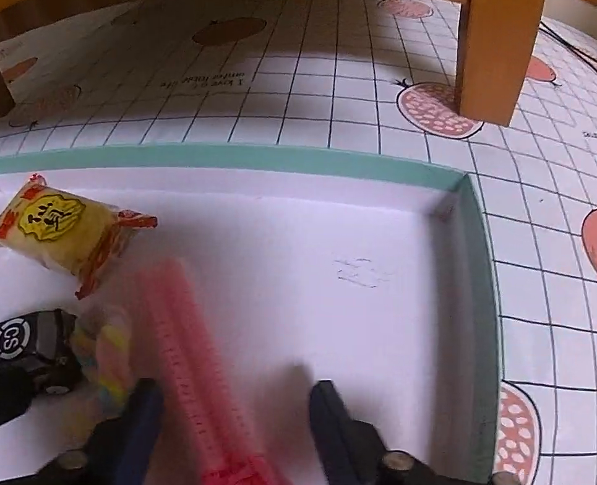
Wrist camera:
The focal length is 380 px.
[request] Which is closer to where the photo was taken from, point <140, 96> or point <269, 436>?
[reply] Point <269, 436>.
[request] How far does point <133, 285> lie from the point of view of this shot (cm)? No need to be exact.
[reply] Approx. 16 cm.
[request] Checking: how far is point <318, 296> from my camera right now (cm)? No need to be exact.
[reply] Approx. 16 cm.
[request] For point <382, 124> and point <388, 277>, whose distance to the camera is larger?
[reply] Point <382, 124>.
